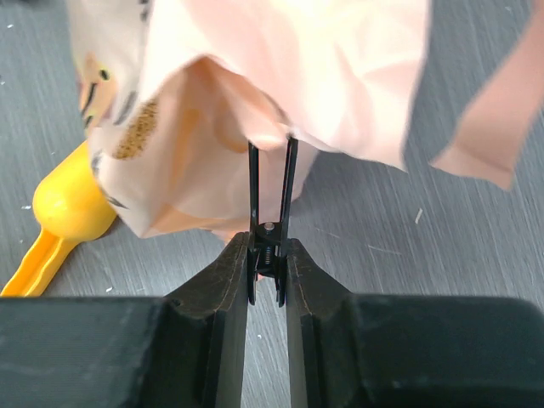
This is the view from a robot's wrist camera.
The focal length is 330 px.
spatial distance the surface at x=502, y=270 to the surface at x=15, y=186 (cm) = 42.2
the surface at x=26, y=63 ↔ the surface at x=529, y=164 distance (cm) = 43.2
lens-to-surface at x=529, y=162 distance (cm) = 26.4
